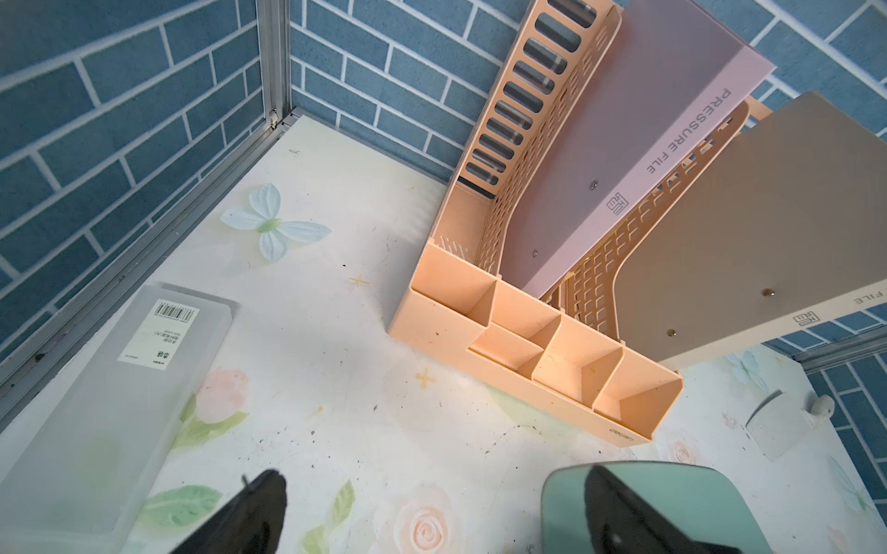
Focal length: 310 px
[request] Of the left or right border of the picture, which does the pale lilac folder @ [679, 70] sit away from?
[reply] Left
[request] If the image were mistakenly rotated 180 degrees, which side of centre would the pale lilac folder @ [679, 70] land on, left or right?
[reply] Left
